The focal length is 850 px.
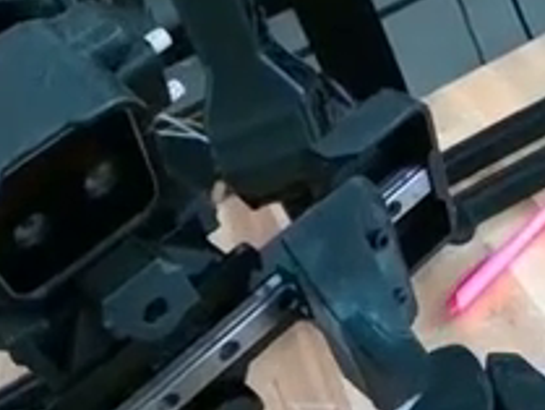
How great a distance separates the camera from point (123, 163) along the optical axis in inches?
7.55

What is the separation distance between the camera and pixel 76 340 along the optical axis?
199 mm

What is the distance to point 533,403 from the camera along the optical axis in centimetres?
8.5

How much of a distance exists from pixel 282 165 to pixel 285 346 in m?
0.120

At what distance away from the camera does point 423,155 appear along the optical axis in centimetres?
23.2

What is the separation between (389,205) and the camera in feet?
0.741

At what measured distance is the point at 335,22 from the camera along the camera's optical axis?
75.8cm

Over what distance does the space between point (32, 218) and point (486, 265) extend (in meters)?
0.372

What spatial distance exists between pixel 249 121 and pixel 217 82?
0.093 ft

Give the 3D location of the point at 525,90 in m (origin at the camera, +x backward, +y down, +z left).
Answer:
(-0.608, -0.085, -0.187)

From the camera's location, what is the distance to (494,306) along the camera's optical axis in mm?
492

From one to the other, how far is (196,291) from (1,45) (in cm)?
6.8

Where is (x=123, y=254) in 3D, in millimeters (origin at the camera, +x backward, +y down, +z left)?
(-203, 12, 33)

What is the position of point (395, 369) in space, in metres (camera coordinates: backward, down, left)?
(-0.182, 0.036, -0.027)

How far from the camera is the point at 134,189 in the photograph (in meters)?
0.197

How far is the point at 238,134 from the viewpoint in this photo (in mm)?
508
